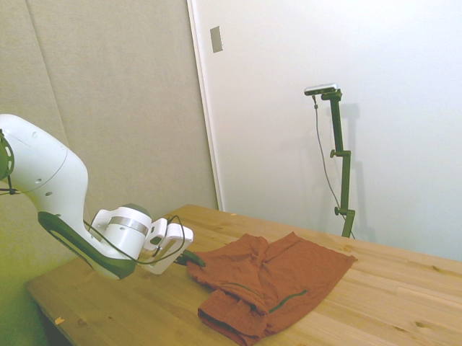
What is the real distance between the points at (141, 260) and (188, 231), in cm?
18.8
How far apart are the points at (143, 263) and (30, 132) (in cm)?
50.7
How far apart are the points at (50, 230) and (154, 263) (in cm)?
36.9
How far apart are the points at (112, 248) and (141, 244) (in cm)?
7.1
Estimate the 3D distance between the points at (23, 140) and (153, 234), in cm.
40.3
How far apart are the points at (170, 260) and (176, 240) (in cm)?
9.1
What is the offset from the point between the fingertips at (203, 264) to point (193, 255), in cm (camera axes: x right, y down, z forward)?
-2.6, -3.3, -2.1
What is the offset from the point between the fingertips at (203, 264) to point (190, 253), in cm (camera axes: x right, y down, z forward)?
-3.5, -4.1, -2.5
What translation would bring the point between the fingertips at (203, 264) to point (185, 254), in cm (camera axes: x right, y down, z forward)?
-4.7, -4.4, -4.4
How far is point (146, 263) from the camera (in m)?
0.844
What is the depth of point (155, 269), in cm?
86.2
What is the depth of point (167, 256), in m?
0.829
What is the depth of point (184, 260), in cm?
85.6
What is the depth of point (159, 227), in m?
0.774
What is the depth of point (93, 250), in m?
0.586
